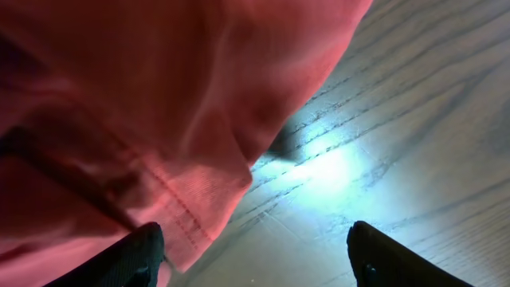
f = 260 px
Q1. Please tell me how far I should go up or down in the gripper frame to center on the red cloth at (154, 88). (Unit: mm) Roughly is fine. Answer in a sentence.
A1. The up/down move of the end effector in its own frame that lines it up with the red cloth at (154, 88) is 51 millimetres up.

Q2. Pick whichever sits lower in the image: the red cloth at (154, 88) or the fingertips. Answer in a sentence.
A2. In the image, the fingertips appear lower than the red cloth at (154, 88).

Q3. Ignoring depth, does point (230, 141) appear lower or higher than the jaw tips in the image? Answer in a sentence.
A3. In the image, point (230, 141) appears higher than the jaw tips.

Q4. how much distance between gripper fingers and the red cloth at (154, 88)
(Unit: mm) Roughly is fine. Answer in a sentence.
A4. From the end effector fingertips to the red cloth it is 63 millimetres.

